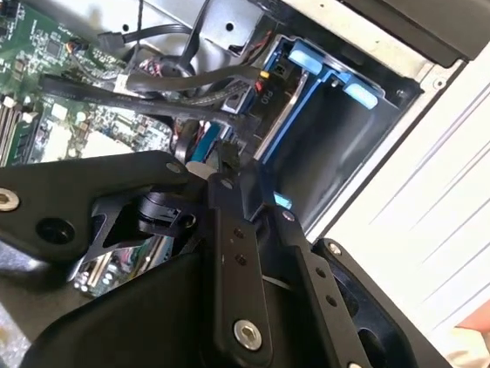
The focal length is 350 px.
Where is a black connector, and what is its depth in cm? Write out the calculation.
Position in the image: (111, 41)
Edges: (98, 42), (124, 42)
Size in pixels = 124 - 98 = 26 px
Actual size ≈ 1.9 cm
Depth = focal length * actual size / size in pixels = 350 * 1.9 / 26 = 25.6 cm
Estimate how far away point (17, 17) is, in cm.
29.9
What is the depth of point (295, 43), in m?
0.162
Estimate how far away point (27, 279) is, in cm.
6.5
